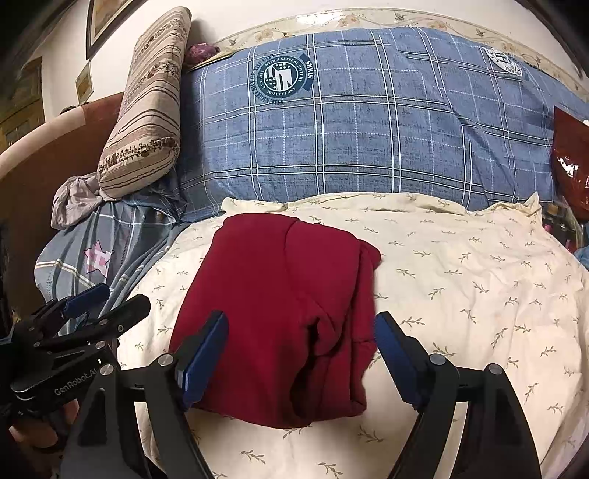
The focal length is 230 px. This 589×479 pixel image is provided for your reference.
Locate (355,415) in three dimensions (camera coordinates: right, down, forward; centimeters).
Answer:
(4.7, 13.5, 14.6)

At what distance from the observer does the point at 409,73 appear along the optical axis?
12.12 inches

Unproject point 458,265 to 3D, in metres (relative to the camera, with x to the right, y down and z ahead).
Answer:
(0.216, 0.019, 0.249)

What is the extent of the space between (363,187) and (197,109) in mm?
466

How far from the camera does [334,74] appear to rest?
14.37 inches

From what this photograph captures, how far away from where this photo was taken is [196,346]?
8.2 centimetres

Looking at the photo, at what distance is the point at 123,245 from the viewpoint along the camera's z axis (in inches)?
16.78

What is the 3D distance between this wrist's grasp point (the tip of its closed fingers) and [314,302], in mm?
58

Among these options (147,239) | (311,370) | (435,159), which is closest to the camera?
(311,370)

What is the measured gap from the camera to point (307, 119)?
0.42m

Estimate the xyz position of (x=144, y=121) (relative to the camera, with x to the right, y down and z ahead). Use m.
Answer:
(-0.326, -0.274, 0.340)

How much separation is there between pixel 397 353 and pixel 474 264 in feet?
0.84

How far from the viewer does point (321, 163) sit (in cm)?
43.6

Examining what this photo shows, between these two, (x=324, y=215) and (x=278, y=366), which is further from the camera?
(x=324, y=215)

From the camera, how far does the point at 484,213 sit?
34.3cm

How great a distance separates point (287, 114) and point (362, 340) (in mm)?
451

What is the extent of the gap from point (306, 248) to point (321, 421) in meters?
0.17

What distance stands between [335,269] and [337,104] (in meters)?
0.36

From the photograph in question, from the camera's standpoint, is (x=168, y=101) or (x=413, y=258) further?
(x=168, y=101)

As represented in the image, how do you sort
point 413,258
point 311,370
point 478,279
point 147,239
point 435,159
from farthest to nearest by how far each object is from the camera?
point 147,239
point 435,159
point 413,258
point 478,279
point 311,370

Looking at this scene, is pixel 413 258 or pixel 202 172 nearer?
pixel 413 258

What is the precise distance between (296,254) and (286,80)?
411 mm

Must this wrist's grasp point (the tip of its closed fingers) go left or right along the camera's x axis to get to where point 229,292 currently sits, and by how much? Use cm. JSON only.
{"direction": "left", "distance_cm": 6.6}

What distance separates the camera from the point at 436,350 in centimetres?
17.2

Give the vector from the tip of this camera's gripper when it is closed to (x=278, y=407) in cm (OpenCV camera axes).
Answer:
(-1.5, 7.4, 0.3)

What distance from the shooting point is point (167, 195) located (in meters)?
0.54

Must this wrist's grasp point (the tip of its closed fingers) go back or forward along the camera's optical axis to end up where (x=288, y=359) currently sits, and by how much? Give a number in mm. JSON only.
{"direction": "forward", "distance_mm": 26}
